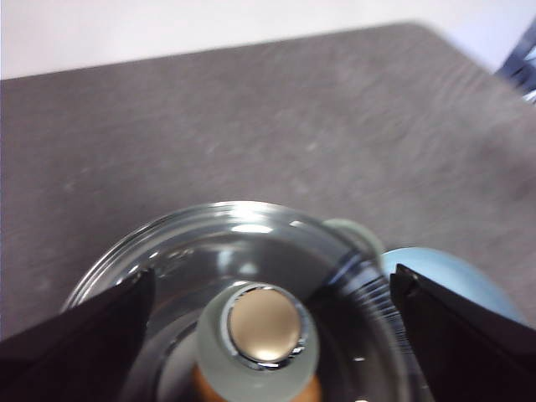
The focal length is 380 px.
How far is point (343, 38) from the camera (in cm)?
82.2
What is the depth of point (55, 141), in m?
0.493
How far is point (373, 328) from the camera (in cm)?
29.1
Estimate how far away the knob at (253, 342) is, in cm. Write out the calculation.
Physical size ≈ 6.6 cm
Edge pixels: (198, 342), (317, 342)
Size in pixels = 317 - 198 = 119 px
Depth = focal length * physical size / size in pixels = 380 * 6.6 / 119 = 21.1 cm
